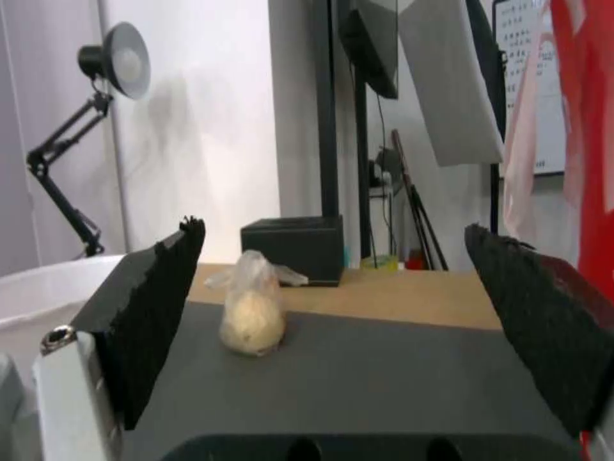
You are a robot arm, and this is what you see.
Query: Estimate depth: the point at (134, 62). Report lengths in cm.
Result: 72.9 cm
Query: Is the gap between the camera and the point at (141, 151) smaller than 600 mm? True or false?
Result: false
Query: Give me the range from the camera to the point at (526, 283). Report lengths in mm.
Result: 90 mm
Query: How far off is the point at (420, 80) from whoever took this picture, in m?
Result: 1.734 m
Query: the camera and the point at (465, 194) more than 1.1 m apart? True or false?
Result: true
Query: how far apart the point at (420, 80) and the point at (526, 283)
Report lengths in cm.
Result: 185.0 cm
